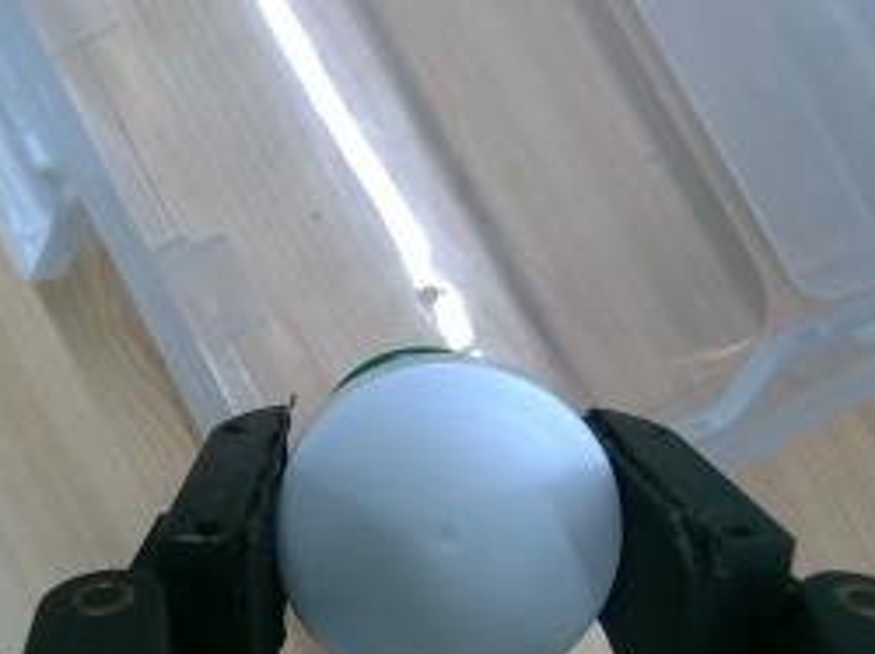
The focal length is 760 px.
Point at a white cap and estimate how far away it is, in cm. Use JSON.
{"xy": [449, 515], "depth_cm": 8.5}
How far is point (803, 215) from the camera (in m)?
0.266
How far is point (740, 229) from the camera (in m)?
0.266
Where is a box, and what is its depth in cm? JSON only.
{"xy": [708, 204], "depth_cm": 26.6}
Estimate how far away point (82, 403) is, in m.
0.263
